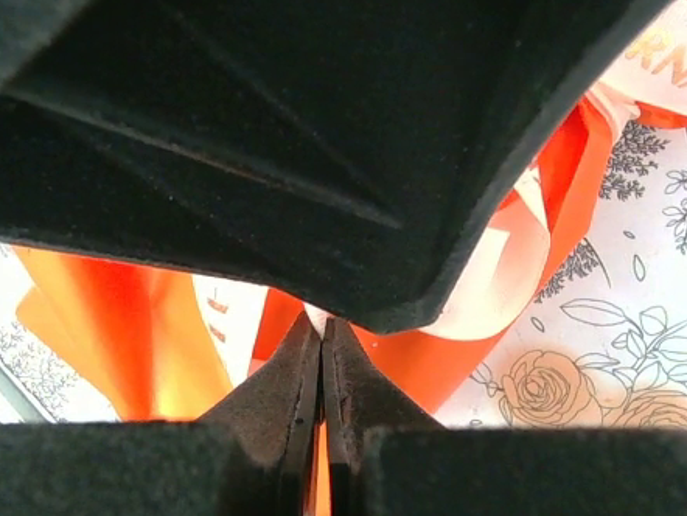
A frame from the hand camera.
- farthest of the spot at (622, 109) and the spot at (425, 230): The spot at (622, 109)
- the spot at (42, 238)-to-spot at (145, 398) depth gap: 0.12 metres
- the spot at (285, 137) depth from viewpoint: 0.06 metres
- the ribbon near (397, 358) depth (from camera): 0.16 metres
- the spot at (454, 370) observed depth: 0.17 metres
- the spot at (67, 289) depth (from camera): 0.16 metres
